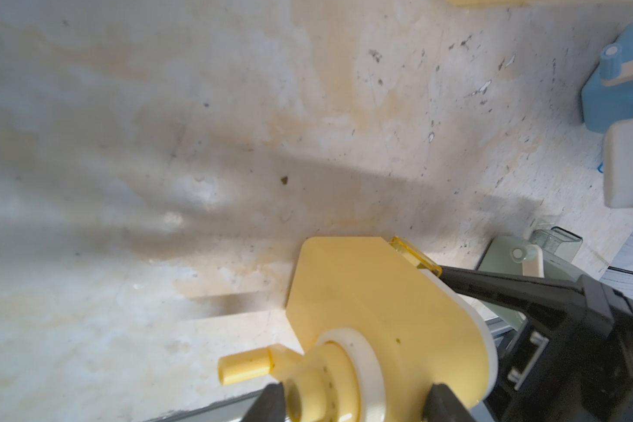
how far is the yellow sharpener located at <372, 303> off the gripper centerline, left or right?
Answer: right: 0.011 meters
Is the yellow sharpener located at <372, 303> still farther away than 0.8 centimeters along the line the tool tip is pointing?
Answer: yes
